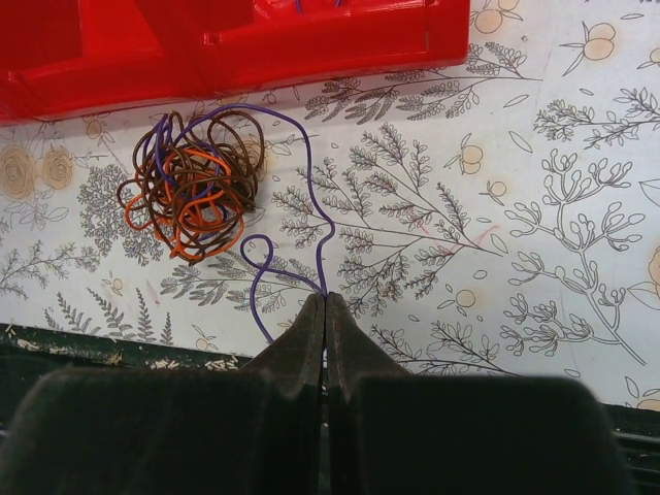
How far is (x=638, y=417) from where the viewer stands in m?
0.183

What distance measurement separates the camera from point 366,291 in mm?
215

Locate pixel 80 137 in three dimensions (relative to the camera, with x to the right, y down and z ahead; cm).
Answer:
(-16.5, -7.6, 26.5)

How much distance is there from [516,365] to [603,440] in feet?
0.600

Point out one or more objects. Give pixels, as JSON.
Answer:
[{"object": "purple strand", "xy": [315, 196]}]

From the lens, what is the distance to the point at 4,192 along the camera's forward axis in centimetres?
29.3

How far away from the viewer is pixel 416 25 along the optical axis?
156mm

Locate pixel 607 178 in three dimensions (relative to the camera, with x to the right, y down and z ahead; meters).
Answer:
(0.121, -0.032, 0.175)

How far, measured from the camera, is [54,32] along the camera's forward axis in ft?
0.772

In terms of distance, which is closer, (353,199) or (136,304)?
(353,199)

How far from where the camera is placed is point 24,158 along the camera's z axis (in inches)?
11.13

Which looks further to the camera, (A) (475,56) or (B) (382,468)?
(A) (475,56)

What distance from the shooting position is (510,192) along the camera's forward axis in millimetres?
187

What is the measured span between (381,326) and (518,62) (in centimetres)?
14.1

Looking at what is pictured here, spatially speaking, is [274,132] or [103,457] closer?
[103,457]

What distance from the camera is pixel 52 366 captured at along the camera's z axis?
1.002 feet

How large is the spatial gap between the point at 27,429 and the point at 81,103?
24.0 cm

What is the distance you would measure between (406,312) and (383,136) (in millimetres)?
90
